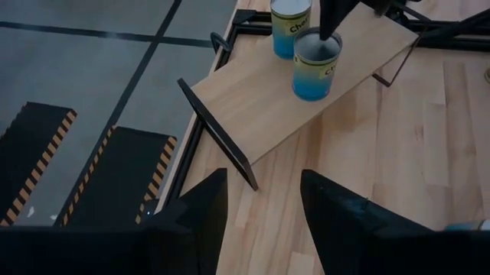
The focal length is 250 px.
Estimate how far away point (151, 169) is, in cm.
144.9
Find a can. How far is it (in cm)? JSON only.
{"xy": [317, 53], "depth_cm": 35.1}
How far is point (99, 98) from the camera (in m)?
1.768
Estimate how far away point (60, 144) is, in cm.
163.5
